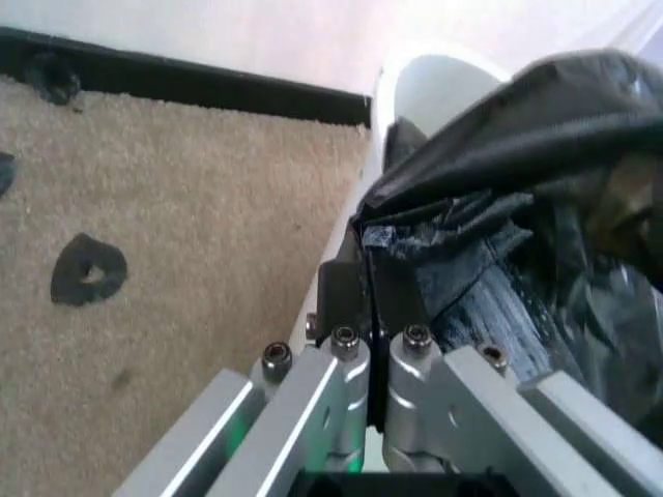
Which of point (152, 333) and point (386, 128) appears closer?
point (386, 128)

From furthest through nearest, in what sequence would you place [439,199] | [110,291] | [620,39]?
[620,39] → [110,291] → [439,199]

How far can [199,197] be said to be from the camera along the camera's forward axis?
443 mm

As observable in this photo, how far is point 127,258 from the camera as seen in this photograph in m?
0.372

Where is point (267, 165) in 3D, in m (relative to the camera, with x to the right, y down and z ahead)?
(-0.096, -0.100, 0.520)

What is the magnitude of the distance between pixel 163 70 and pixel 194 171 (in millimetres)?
115

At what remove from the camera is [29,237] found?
339mm

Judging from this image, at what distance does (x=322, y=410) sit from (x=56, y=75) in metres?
0.503

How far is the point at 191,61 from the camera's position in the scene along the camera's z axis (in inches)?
18.54

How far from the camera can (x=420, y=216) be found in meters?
0.128

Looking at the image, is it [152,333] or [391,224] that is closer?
[391,224]

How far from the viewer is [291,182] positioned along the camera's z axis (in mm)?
526

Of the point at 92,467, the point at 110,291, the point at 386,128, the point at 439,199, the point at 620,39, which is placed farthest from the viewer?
the point at 620,39

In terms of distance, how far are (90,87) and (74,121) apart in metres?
0.048

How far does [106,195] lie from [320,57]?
0.346m

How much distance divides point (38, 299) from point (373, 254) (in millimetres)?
361

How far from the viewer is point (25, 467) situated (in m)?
0.269

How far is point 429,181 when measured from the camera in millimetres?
123

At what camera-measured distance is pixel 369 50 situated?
566 millimetres

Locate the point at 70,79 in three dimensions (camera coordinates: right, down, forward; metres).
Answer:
(-0.321, -0.160, 0.410)

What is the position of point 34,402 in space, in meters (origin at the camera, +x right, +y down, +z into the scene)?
(-0.257, 0.099, 0.288)

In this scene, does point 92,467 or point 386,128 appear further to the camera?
point 92,467

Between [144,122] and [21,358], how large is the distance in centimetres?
25.9
